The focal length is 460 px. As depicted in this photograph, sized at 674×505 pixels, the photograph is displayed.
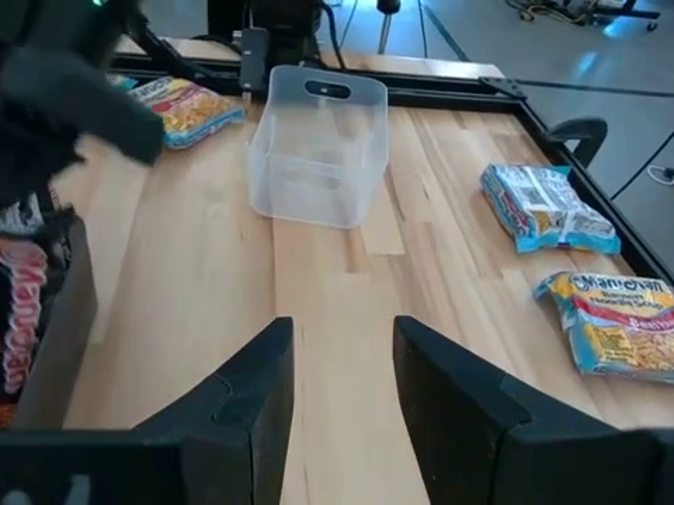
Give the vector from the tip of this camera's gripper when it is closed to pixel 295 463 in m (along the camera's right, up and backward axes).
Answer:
(-0.031, -0.125, -0.197)

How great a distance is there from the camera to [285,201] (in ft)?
1.512

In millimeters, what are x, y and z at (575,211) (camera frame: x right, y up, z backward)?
(252, 44, -500)

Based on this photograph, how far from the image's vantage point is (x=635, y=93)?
10.230 feet

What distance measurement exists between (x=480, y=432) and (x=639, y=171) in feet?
9.088

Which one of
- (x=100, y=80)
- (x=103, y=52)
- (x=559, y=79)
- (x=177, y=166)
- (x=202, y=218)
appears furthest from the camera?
(x=559, y=79)

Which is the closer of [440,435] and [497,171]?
[440,435]

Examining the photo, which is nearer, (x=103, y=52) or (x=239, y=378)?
(x=239, y=378)

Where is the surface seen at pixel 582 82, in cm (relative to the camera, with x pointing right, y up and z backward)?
(161.6, 112.9, -312.0)

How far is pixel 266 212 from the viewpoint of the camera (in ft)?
1.551

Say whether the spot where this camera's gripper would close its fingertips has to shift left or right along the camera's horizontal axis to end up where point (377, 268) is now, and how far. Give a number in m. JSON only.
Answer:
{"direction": "right", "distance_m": 0.035}

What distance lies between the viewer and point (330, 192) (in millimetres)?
451

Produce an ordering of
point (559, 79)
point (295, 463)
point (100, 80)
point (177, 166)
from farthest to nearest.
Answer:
point (559, 79) → point (177, 166) → point (295, 463) → point (100, 80)

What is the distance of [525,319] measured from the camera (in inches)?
17.19

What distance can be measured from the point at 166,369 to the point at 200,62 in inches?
19.34

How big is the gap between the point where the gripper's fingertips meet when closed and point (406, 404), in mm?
22

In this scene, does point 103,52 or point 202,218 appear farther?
point 202,218

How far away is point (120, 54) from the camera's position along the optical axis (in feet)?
2.103

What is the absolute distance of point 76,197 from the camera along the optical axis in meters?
0.448

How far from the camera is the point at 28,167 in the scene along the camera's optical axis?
21.1 cm

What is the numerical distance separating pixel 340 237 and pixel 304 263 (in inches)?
2.14

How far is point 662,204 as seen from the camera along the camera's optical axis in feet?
7.216

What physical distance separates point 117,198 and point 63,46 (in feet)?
0.915

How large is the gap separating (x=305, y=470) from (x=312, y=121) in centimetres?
45.6

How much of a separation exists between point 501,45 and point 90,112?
375.4cm

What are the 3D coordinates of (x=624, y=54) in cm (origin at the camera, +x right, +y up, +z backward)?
(218.8, 151.9, -362.4)

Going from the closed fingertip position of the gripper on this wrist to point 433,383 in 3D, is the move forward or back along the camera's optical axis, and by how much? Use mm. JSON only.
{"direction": "back", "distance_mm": 27}
